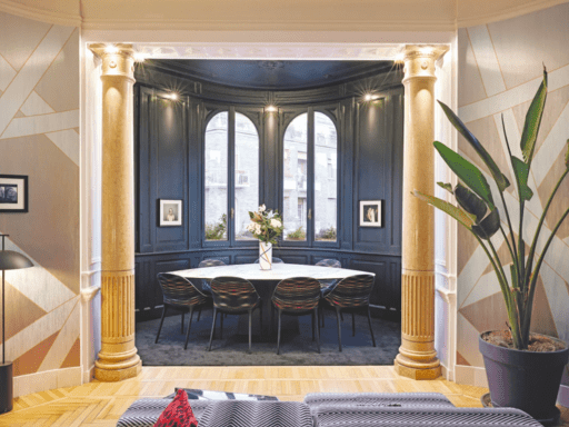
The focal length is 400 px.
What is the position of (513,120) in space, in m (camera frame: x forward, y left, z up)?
(3.64, -2.08, 0.84)

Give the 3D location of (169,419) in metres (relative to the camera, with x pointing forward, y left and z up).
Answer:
(1.36, 0.40, -0.71)

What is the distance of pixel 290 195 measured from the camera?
24.0 ft

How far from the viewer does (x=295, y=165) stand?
7.30m

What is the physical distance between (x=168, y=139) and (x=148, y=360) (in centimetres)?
346

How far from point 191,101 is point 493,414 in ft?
20.7

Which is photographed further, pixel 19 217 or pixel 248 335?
pixel 248 335

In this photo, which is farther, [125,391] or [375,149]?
[375,149]

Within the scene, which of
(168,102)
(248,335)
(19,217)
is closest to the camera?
(19,217)

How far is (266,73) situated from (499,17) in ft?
12.6

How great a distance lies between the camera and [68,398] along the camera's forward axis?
3.42 m

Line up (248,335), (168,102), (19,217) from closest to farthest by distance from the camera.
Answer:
1. (19,217)
2. (248,335)
3. (168,102)

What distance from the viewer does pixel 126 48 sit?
3870mm

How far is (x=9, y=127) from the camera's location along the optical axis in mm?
3432

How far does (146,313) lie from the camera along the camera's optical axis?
6046mm

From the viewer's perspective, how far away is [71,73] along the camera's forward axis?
145 inches

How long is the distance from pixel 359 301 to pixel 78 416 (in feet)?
9.86

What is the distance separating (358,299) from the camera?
4.66 metres

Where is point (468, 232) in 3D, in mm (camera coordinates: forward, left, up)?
(3784, -1740, -184)

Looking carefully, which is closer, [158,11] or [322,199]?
[158,11]

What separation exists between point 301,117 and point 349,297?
3841 millimetres

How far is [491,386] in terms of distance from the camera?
319 centimetres

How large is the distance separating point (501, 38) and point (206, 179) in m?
4.90
